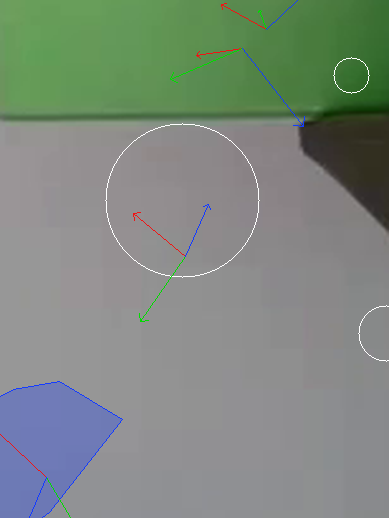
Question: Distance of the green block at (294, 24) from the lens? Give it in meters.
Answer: 0.090 m

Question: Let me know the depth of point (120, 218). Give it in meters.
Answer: 0.215 m

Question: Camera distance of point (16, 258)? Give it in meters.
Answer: 0.227 m

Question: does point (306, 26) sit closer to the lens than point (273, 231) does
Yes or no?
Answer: yes

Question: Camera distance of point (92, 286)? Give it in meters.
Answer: 0.218 m

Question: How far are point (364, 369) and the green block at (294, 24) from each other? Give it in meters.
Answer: 0.117 m

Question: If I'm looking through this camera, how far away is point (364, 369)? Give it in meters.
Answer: 0.192 m

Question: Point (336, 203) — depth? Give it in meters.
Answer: 0.193 m

